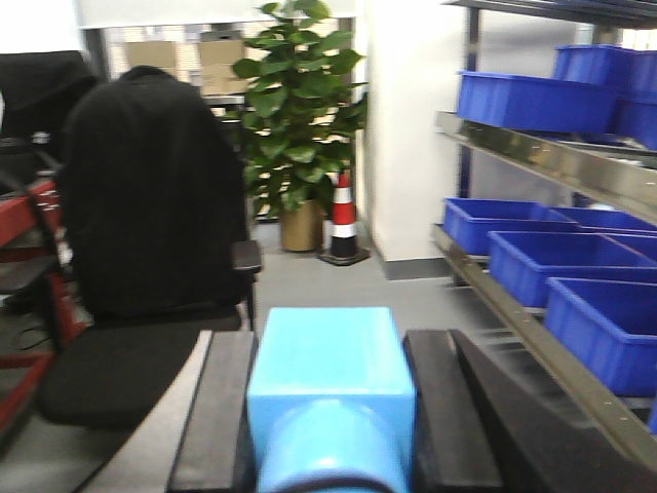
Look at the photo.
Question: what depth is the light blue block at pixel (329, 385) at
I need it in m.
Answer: 0.09

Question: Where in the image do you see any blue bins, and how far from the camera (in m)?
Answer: (518, 227), 2.10 metres

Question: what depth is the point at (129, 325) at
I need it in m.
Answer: 1.57

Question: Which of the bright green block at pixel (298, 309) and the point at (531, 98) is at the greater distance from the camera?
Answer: Can't see any bright green block

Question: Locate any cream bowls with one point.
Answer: Cream bowls not visible

